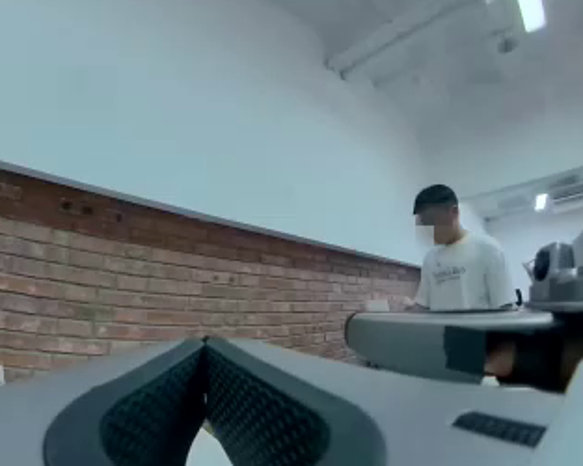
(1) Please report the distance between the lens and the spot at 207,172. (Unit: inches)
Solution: 40
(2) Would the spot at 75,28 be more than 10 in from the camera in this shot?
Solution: yes
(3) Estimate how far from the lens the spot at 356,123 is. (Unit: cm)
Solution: 208
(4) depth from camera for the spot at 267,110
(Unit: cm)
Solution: 134
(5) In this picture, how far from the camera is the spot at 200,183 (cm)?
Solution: 97
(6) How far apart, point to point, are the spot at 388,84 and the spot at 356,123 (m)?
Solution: 1.08
